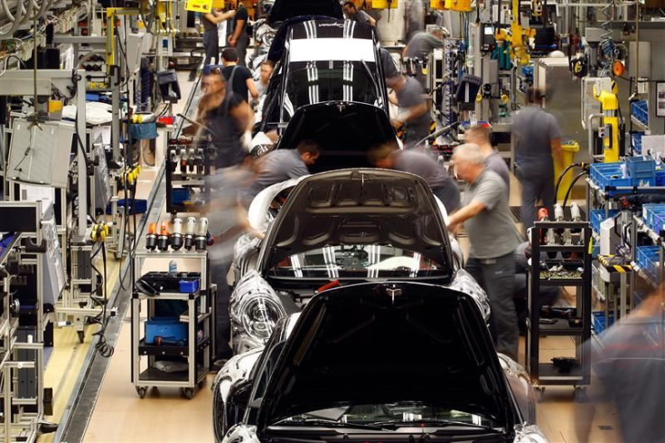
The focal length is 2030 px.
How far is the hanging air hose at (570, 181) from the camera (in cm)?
1688.2
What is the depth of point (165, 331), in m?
13.665
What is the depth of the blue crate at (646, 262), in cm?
1327.3
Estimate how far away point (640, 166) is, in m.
14.019
